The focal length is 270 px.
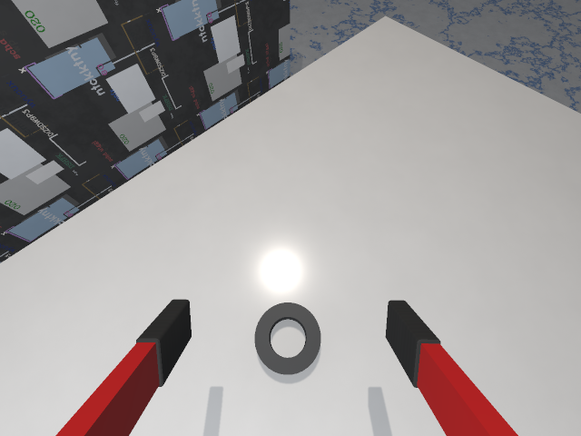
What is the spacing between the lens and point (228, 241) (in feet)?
0.959

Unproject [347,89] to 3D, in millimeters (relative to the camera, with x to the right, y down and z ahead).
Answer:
(83, -187, 400)

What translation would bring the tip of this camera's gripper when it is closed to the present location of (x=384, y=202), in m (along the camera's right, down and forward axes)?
(0.109, -0.073, 0.167)

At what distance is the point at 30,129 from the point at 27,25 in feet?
0.498

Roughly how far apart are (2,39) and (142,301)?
398 mm

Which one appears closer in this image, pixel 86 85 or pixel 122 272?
pixel 122 272

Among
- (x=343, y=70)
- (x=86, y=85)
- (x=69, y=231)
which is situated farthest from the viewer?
(x=86, y=85)

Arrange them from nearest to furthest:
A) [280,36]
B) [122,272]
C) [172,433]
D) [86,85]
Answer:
[172,433] → [122,272] → [86,85] → [280,36]

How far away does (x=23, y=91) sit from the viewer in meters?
0.402

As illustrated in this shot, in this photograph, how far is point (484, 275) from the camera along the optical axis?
10.89 inches

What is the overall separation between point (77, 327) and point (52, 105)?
38.4cm

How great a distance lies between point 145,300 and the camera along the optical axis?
264 millimetres

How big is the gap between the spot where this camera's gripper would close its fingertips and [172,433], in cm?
16.6

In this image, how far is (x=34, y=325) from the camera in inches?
9.99

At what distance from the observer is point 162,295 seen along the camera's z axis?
26.6 centimetres

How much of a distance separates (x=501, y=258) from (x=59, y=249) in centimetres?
46.2

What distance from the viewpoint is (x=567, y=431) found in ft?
0.721

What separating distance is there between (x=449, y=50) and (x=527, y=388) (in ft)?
1.536

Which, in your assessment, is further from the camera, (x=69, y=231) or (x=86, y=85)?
(x=86, y=85)

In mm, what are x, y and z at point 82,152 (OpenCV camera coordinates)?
(-395, -125, 519)

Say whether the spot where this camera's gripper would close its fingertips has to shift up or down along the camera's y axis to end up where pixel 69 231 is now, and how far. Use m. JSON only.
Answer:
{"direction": "up", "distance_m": 0.040}

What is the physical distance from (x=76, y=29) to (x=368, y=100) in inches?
17.16

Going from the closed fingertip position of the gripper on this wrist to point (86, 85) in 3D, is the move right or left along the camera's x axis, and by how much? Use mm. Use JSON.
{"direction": "left", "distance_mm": 337}

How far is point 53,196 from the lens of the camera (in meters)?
0.535

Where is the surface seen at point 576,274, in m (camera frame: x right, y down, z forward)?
(0.290, 0.057, 0.277)

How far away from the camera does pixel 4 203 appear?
0.481 m
